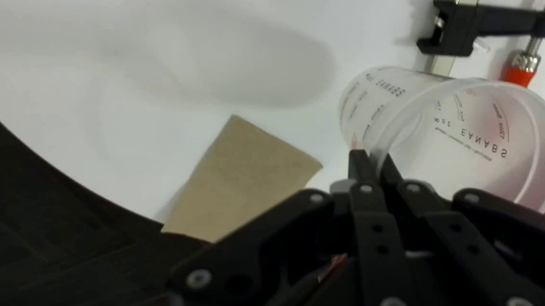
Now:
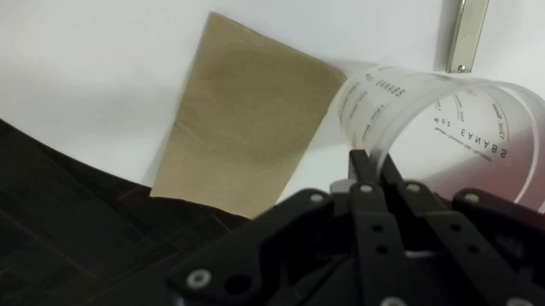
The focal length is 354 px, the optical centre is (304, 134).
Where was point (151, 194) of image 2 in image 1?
[162, 229]
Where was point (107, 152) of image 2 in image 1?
[130, 195]
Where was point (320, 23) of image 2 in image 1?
[307, 130]
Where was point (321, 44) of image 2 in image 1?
[306, 142]
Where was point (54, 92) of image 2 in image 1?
[99, 151]
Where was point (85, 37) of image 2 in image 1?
[134, 118]
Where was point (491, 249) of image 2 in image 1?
on the gripper
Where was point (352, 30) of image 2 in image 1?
[330, 136]
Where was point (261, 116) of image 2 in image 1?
[255, 183]
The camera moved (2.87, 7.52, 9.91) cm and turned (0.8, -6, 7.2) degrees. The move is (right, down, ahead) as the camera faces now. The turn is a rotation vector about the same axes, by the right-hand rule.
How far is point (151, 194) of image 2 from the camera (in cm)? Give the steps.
In image 1: (162, 229)
Lens distortion: small
With the camera's turn undone = (162, 229) rotated by (-0.8, 6, -7.2) degrees = (216, 245)
Parallax in x = 216 - 151 = 65 px
Pixels from centre = 216 - 304 = -88 px
Depth = (focal length · move right - pixels from centre · move ahead) / parallax = (354 · 2.87 - (-88) · 9.91) / 65 = (1015.98 - (-872.08)) / 65 = 1888.06 / 65 = 29.0 cm
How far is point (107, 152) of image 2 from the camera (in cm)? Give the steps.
In image 1: (130, 195)
Lens distortion: small
With the camera's turn undone = (130, 195) rotated by (-0.8, 6, -7.2) degrees = (182, 216)
Parallax in x = 182 - 107 = 75 px
Pixels from centre = 182 - 304 = -122 px
Depth = (focal length · move right - pixels from centre · move ahead) / parallax = (354 · 2.87 - (-122) · 9.91) / 75 = (1015.98 - (-1209.02)) / 75 = 2225 / 75 = 29.7 cm
